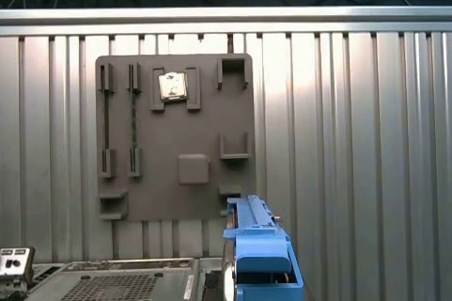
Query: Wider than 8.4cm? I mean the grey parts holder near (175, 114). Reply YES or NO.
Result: YES
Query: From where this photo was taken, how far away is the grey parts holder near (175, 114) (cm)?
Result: 49.0
